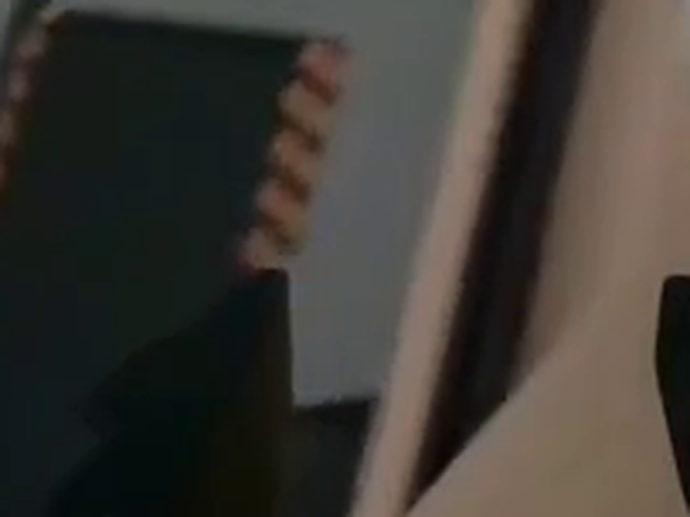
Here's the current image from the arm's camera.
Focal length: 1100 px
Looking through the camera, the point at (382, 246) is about 1.33 meters away.
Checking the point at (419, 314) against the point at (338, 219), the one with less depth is the point at (419, 314).
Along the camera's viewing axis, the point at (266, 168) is 1.31 meters out.
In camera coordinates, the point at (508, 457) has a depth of 0.20 meters.
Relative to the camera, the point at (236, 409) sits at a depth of 0.08 meters.
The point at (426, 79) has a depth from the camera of 1.34 meters.
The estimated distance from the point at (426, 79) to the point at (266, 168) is 0.23 meters.
